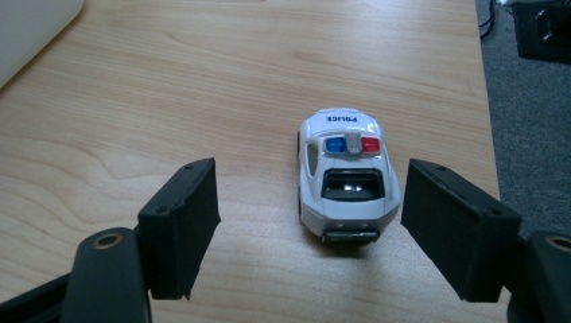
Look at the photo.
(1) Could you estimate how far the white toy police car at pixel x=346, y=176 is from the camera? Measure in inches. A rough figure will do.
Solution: 4 in
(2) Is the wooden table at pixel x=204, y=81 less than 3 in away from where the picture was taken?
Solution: no
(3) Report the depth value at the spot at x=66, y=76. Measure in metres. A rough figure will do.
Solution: 0.19 m
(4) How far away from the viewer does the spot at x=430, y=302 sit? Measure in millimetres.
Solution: 118 mm
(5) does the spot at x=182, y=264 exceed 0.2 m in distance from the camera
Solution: no
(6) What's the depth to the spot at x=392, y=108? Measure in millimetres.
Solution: 167 mm
